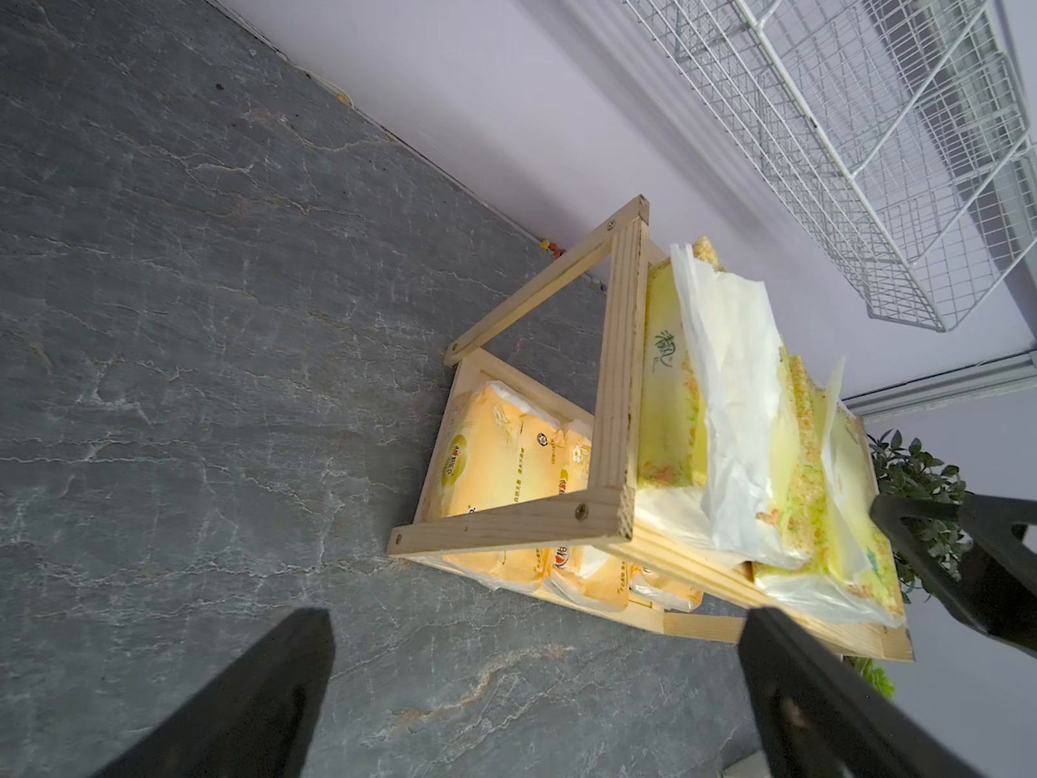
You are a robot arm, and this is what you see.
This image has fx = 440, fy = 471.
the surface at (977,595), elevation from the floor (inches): 11
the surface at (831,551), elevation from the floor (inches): 10
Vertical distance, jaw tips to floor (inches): 10
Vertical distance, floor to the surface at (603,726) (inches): 0
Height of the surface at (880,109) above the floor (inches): 12
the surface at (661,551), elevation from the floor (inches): 8
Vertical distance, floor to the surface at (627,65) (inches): 7
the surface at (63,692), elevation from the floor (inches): 0
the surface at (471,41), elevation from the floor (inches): 4
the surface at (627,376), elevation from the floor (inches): 9
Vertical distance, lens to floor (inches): 13
